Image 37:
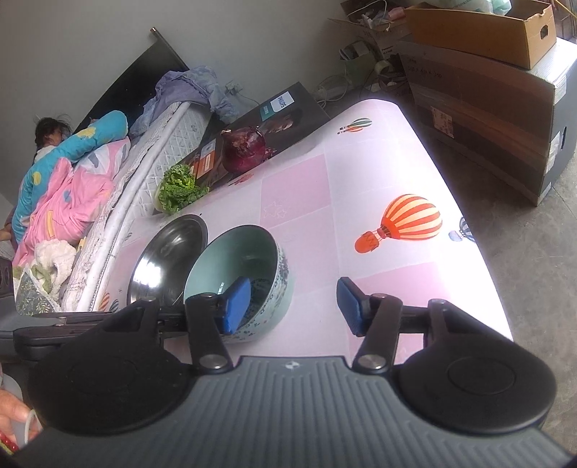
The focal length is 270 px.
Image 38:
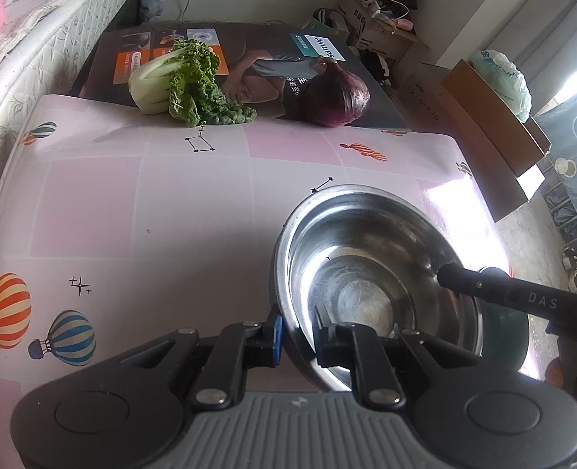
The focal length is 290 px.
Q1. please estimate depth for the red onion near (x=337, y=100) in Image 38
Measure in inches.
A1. From the lens, the red onion near (x=337, y=100) in Image 38 is about 14.0 inches away.

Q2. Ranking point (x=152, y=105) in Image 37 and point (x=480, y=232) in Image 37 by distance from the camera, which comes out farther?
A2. Depth comparison of point (x=152, y=105) in Image 37 and point (x=480, y=232) in Image 37: the farther is point (x=152, y=105) in Image 37.

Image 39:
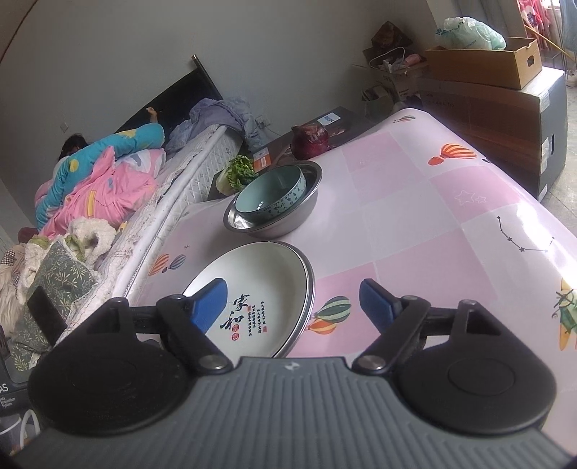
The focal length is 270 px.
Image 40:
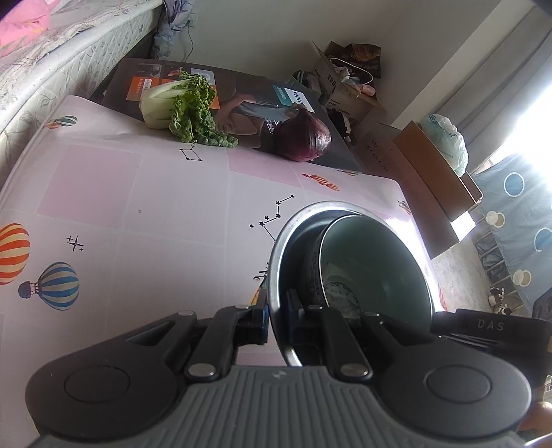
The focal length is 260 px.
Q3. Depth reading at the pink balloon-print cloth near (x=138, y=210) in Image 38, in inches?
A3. The distance between the lens and the pink balloon-print cloth near (x=138, y=210) in Image 38 is 8.8 inches.

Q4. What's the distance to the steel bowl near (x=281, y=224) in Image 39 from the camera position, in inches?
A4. The depth of the steel bowl near (x=281, y=224) in Image 39 is 14.2 inches.

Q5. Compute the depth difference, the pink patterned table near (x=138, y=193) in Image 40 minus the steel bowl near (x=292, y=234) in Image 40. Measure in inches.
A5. Seen from the camera, the pink patterned table near (x=138, y=193) in Image 40 lies further off than the steel bowl near (x=292, y=234) in Image 40 by about 3.0 inches.

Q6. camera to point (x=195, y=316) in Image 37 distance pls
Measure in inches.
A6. Looking through the camera, point (x=195, y=316) in Image 37 is about 3.1 inches away.

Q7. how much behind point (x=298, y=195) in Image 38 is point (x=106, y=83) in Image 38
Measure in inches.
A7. The range offset of point (x=106, y=83) in Image 38 beyond point (x=298, y=195) in Image 38 is 2.4 inches.

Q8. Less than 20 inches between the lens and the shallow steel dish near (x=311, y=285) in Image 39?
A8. yes

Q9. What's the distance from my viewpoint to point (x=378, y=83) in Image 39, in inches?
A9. In camera coordinates, point (x=378, y=83) in Image 39 has a depth of 64.0 inches.

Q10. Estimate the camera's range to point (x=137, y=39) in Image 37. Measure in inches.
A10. The camera is separated from point (x=137, y=39) in Image 37 by 49.2 inches.

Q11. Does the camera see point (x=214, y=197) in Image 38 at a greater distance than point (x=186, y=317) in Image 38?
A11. yes

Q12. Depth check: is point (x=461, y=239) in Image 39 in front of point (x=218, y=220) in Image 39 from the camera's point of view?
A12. yes

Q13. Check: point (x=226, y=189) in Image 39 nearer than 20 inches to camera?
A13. no

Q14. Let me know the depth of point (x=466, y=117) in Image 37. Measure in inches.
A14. The distance between the lens and point (x=466, y=117) in Image 37 is 25.7 inches.

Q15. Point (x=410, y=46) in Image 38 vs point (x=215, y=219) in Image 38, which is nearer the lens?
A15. Between point (x=410, y=46) in Image 38 and point (x=215, y=219) in Image 38, the one more in the foreground is point (x=215, y=219) in Image 38.

